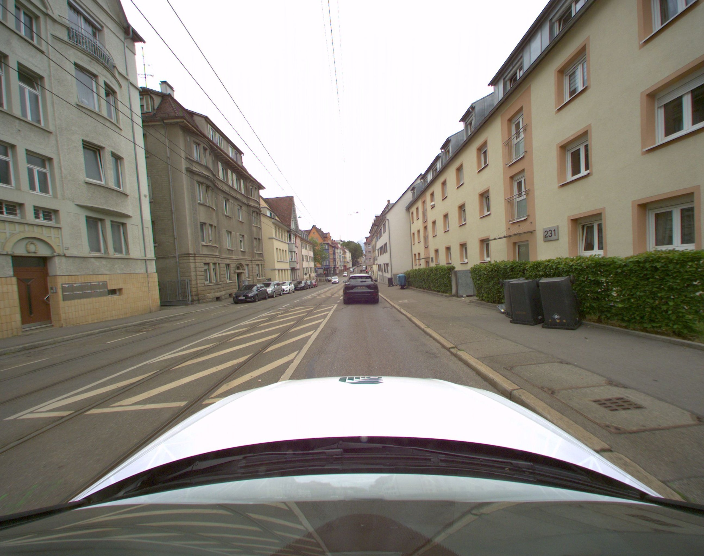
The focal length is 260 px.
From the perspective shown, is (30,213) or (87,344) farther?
(30,213)

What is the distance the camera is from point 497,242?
13.8m

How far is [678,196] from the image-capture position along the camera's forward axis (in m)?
6.17

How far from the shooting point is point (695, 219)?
574cm

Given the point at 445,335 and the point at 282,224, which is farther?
the point at 282,224

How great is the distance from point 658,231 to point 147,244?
21.7 meters

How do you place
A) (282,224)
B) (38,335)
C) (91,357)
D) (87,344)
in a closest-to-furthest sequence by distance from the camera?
(91,357)
(87,344)
(38,335)
(282,224)

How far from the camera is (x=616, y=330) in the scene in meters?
4.75

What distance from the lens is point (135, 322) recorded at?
1185 cm

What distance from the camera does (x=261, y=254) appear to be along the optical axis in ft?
110

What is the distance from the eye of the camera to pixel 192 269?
1980cm

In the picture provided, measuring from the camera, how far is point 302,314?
1153 centimetres

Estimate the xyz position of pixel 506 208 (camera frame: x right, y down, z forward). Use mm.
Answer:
(7242, -3260, 12758)

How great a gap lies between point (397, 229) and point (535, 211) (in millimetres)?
24790

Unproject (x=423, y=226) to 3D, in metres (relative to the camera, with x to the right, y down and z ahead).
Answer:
(7.11, -5.33, 28.34)

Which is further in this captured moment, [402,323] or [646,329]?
[402,323]

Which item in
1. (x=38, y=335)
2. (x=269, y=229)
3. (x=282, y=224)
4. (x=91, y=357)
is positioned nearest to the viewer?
(x=91, y=357)

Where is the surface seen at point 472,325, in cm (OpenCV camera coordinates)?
(290, 121, 659)

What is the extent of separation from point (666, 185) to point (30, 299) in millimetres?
20116

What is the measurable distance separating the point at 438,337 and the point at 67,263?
14.7 metres

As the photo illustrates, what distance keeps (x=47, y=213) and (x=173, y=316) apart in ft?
20.8

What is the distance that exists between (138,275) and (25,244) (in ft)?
15.8

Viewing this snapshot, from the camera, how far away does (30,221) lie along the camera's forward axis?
9.67m
